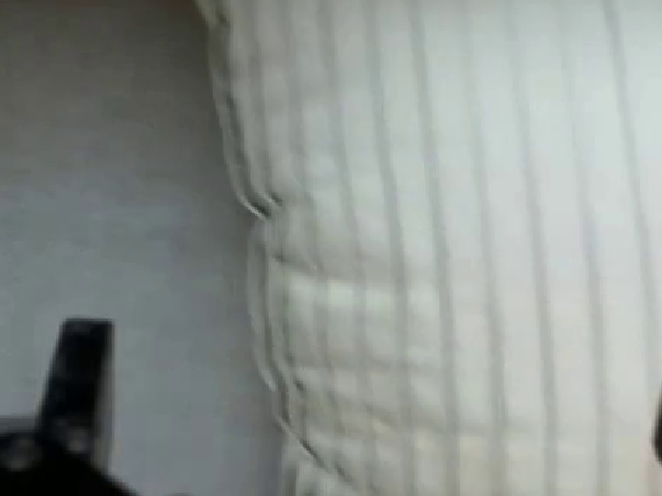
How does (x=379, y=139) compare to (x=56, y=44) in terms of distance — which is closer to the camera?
(x=379, y=139)

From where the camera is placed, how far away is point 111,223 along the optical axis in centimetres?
38.3

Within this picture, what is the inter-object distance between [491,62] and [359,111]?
0.123 ft

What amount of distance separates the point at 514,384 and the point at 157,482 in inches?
7.32

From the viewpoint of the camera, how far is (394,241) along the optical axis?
29.3cm

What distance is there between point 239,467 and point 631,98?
22.7 cm

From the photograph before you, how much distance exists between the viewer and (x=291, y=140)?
0.30 meters

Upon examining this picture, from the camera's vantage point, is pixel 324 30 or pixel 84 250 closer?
pixel 324 30

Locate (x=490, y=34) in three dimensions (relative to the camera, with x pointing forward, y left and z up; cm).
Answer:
(29.4, -4.2, 5.9)

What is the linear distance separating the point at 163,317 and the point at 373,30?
0.16 meters

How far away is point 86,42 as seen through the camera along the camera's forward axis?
0.36 m

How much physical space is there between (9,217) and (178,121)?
0.07 metres

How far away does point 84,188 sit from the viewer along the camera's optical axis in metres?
0.38

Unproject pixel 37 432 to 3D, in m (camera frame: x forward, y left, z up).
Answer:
(0.117, 0.034, -0.022)

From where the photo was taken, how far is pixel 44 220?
0.38 metres

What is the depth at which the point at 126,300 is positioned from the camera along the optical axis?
395 millimetres

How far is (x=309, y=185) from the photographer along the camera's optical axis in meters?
0.30

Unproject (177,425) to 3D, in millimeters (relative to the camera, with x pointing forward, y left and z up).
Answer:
(419, 63, -73)

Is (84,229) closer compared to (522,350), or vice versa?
(522,350)

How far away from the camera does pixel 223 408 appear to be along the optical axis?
42.2cm

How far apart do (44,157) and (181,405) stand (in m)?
0.12
